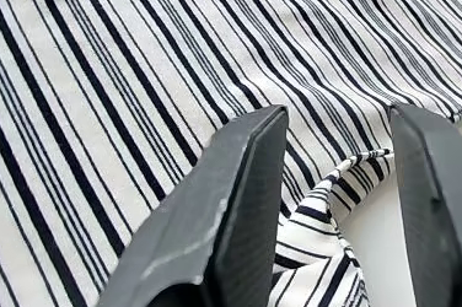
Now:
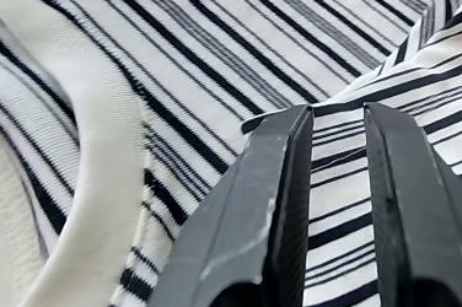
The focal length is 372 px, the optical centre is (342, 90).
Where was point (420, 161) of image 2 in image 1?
on the gripper
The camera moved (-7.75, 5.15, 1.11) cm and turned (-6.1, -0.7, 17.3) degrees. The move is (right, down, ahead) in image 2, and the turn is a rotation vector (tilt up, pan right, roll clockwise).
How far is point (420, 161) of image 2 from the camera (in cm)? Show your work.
In image 1: it moves with the camera, so can't triangulate
Depth by eye ~ 7.0 cm
